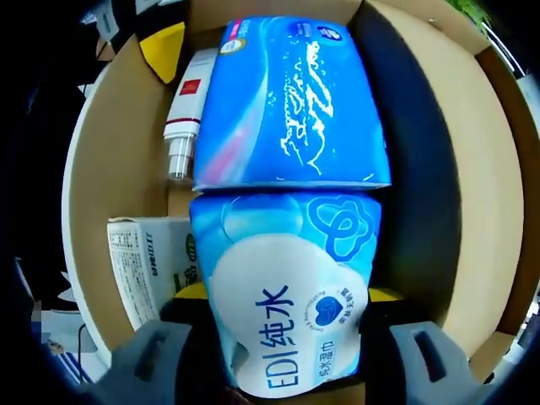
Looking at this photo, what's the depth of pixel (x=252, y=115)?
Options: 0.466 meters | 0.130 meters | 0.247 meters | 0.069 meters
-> 0.069 meters
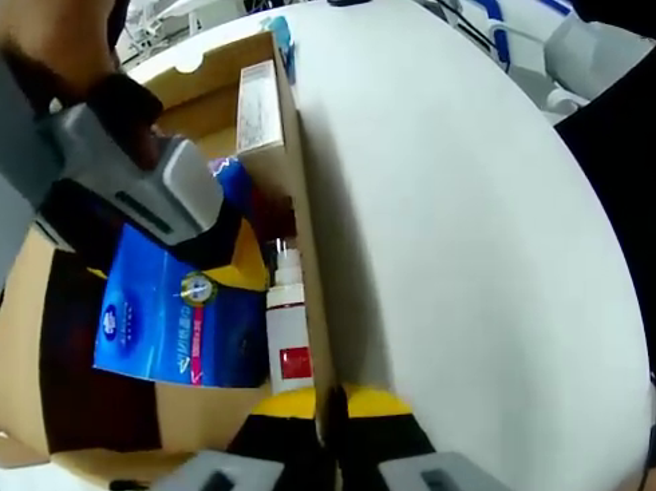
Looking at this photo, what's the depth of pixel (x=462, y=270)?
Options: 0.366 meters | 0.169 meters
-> 0.169 meters
